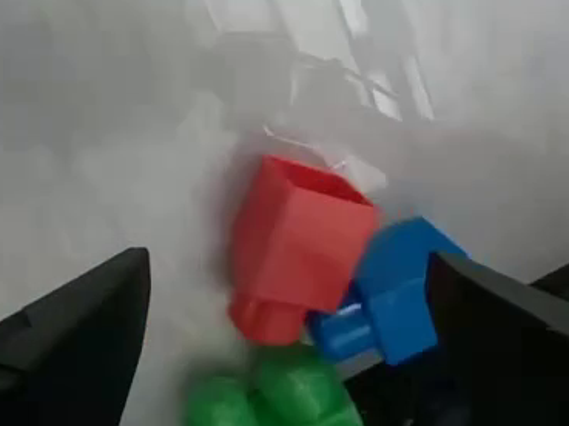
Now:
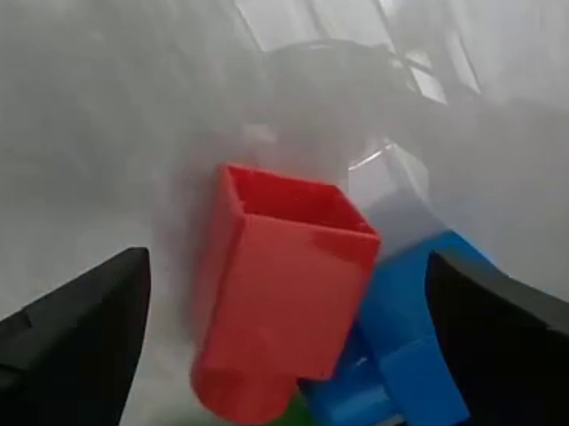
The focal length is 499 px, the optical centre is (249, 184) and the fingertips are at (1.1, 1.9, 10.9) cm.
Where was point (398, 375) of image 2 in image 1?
[382, 312]
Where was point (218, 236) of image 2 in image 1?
[253, 201]
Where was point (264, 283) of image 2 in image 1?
[296, 233]
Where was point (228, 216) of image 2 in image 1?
[272, 187]
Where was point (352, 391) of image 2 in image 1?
[345, 325]
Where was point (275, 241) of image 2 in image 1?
[311, 206]
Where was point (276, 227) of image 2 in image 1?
[313, 196]
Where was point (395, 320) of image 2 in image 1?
[384, 271]
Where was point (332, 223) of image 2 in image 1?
[345, 197]
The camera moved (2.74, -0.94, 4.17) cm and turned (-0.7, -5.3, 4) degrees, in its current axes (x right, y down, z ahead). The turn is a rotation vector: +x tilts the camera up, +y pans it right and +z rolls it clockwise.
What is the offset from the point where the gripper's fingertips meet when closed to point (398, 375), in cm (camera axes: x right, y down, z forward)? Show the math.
Match in image 1: (382, 312)
Lens distortion: small
Without the rotation = (382, 312) rotated by (0.7, 5.3, -4) degrees = (441, 298)
Shift in y = 298 - 375 = -77 px
Pixels from centre = 298 - 184 = 114 px
Depth = (focal length × move down - pixels from centre × move ahead) / shift = (499 × (-0.94) - 114 × 4.17) / (-77) = (-469.06 - 475.38) / (-77) = -944.44 / (-77) = 12.3 cm
Right of the camera = (x - centre x) × depth / focal length = (398 - 249) × 12.3 / 499 = 3.7 cm
Down from the camera = (y - centre y) × depth / focal length = (375 - 184) × 12.3 / 499 = 4.7 cm
Offset = (right, down, depth) - fingertips = (3.7, 4.7, 12.3) - (1.1, 1.9, 10.9) = (2.6, 2.8, 1.4) cm
Between the fingers? no
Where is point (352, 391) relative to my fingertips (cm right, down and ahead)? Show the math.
Match in image 1: (345, 325)
Lens distortion: small
Without the rotation = (345, 325) rotated by (0.7, 5.3, -4) degrees = (403, 313)
Shift in y = 313 - 391 = -78 px
Pixels from centre = 313 - 184 = 129 px
Depth = (focal length × move down - pixels from centre × move ahead) / shift = (499 × (-0.94) - 129 × 4.17) / (-78) = (-469.06 - 537.93) / (-78) = -1006.99 / (-78) = 12.9 cm
Right of the camera = (x - centre x) × depth / focal length = (352 - 249) × 12.9 / 499 = 2.7 cm
Down from the camera = (y - centre y) × depth / focal length = (391 - 184) × 12.9 / 499 = 5.4 cm
Offset = (right, down, depth) - fingertips = (2.7, 5.4, 12.9) - (1.1, 1.9, 10.9) = (1.6, 3.5, 2.0) cm
Between the fingers? no
